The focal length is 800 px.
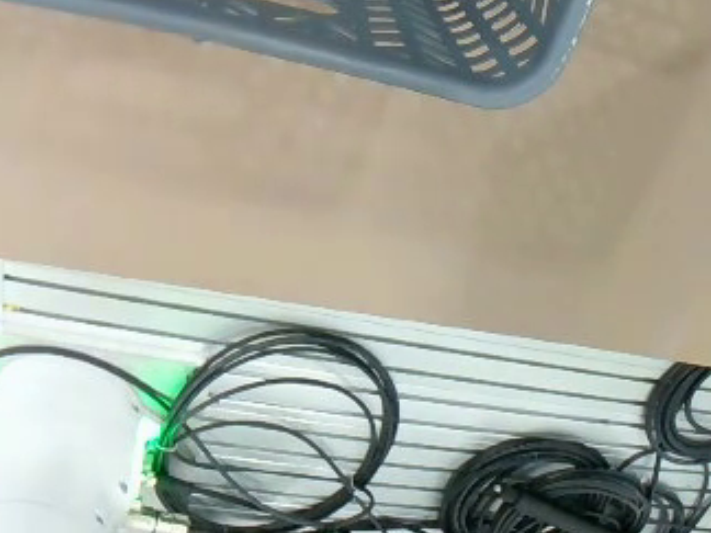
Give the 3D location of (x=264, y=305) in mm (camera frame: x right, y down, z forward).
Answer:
(-73, 31, 629)

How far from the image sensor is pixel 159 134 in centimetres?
38.8

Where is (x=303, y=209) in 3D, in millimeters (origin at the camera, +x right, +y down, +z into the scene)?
(-27, -30, 420)

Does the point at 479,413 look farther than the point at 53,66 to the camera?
Yes

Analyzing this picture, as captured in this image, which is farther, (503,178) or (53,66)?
(503,178)

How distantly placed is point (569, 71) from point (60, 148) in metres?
0.261

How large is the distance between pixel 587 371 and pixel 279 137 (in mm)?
425

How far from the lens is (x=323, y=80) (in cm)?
37.9

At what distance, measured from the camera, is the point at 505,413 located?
28.50 inches

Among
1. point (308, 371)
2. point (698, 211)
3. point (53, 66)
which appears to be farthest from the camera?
point (308, 371)

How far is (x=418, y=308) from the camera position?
1.515 feet

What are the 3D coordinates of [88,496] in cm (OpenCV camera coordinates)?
(-20.2, 16.8, 55.4)

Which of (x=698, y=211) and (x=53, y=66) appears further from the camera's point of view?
(x=698, y=211)

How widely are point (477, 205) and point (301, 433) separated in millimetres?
354

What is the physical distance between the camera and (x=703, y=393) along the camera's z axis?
731mm

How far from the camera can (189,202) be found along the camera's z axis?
0.411m

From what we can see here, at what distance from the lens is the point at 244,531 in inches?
29.69

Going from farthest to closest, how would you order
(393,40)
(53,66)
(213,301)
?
(213,301), (53,66), (393,40)

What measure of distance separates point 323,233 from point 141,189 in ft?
0.328

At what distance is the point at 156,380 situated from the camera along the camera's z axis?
649 millimetres

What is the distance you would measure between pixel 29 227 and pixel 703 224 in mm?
387

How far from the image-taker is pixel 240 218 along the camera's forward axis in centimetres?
41.9

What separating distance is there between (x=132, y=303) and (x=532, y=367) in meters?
0.348
